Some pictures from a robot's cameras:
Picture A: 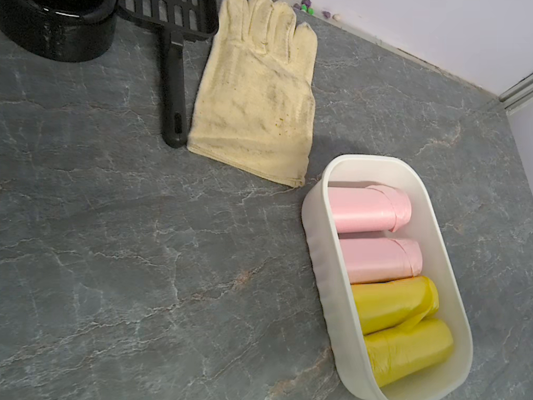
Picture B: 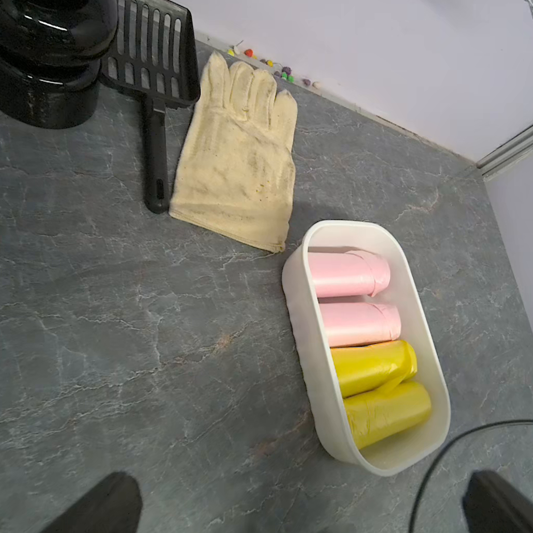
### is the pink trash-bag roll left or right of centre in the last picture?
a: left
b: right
b

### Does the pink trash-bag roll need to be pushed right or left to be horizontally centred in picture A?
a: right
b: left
b

